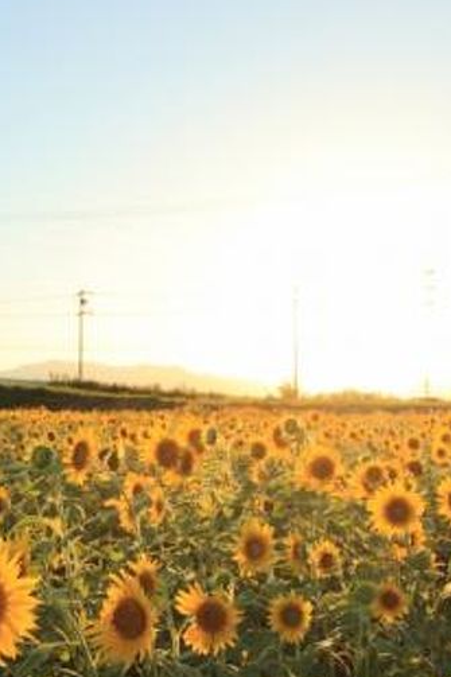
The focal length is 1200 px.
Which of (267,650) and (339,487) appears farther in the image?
(339,487)

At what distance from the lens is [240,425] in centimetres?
1242

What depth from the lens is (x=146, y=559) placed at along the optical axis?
164 inches

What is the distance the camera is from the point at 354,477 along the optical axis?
20.9 ft

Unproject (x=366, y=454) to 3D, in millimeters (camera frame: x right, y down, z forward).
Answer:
(993, 817, 8455)

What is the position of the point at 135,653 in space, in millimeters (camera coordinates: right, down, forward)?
(-262, 919, 3434)

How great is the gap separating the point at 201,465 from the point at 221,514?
2.88 ft

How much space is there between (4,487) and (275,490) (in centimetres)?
144

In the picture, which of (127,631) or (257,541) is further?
(257,541)

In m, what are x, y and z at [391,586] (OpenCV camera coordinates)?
(0.66, 0.98, 4.72)

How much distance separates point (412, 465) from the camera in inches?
313

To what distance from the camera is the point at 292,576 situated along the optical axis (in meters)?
5.73

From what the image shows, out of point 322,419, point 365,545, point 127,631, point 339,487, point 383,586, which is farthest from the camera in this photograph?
point 322,419

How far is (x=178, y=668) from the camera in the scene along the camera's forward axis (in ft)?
11.3

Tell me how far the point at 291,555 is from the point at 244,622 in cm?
37

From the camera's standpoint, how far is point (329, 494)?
6351 millimetres

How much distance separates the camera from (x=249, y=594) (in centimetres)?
465

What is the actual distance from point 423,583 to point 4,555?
293 centimetres

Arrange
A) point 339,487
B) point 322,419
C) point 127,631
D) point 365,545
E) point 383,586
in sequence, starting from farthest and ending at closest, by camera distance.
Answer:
point 322,419, point 339,487, point 365,545, point 383,586, point 127,631

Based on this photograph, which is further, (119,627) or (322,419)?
(322,419)

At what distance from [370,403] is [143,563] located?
33.8 meters

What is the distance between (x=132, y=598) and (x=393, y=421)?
40.1ft

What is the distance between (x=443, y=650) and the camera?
4603mm
